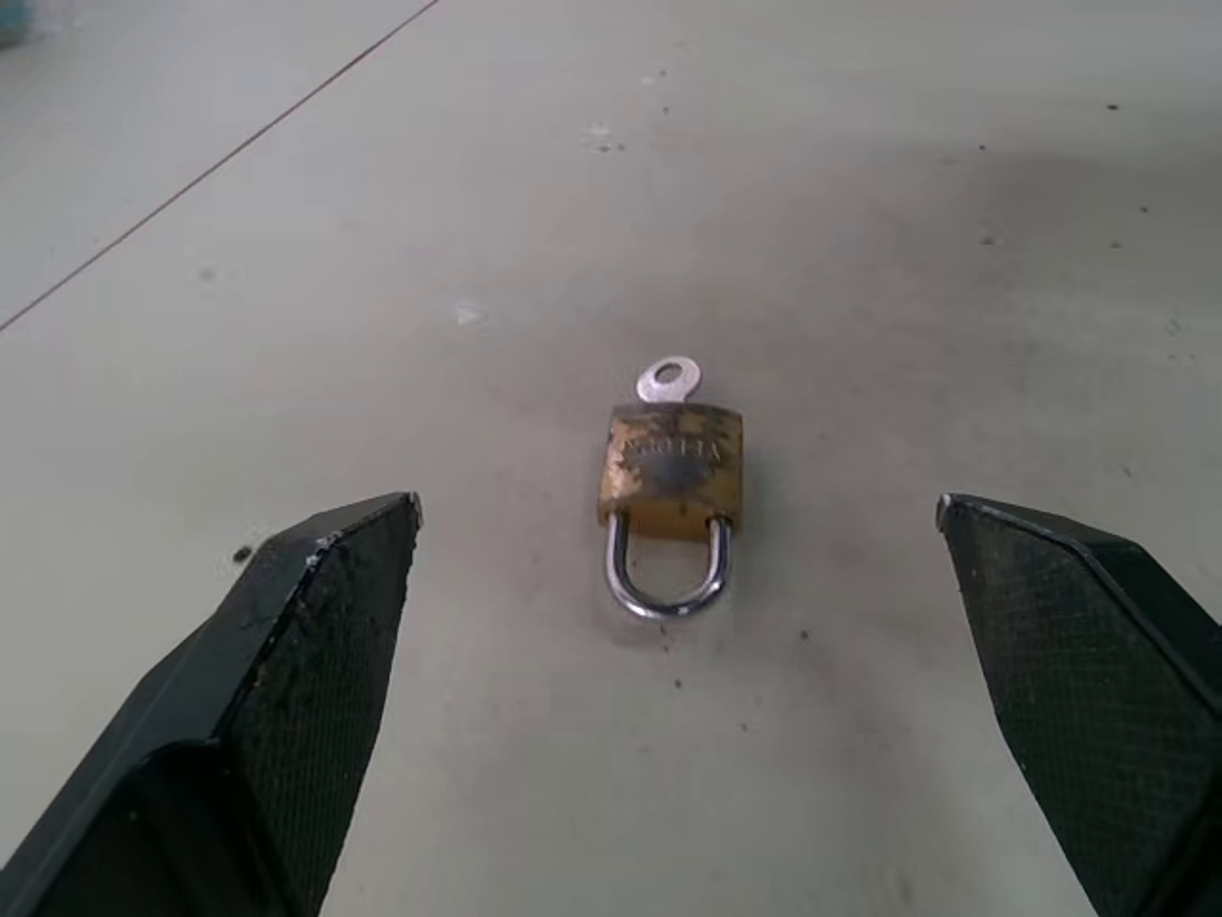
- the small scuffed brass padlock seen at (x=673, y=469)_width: 2.3 centimeters
